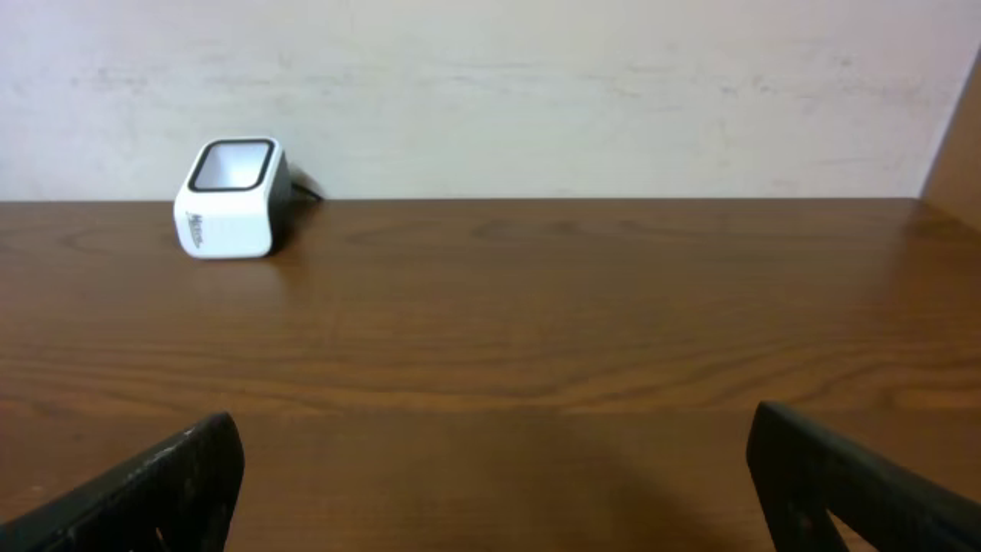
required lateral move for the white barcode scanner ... left
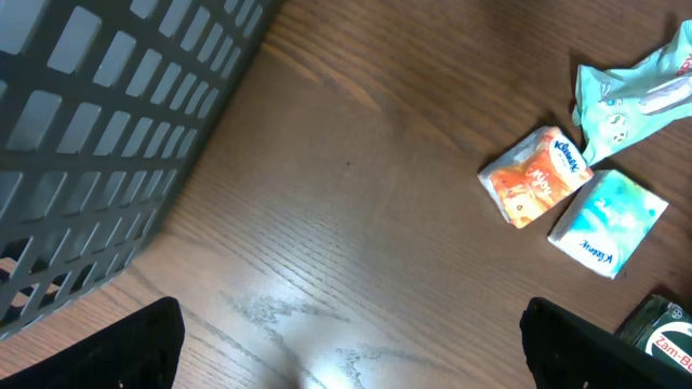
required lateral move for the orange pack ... right
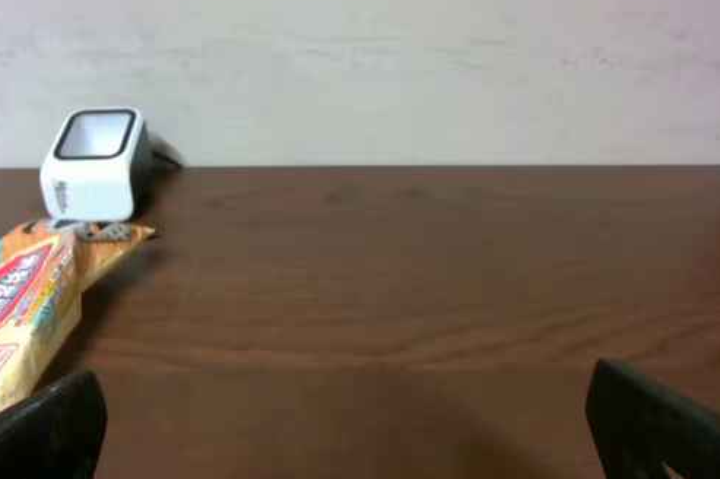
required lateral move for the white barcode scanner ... left
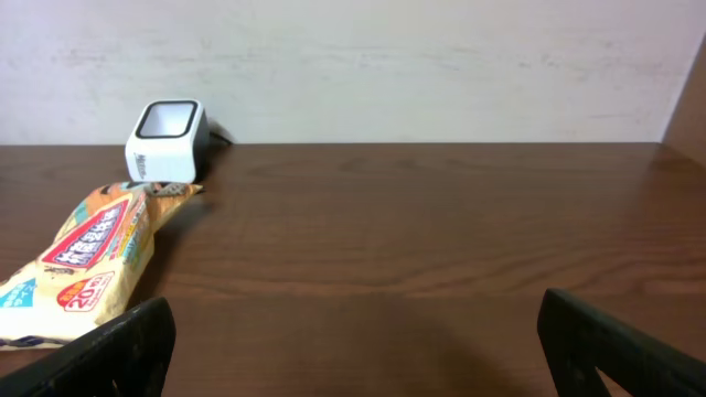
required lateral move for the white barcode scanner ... left
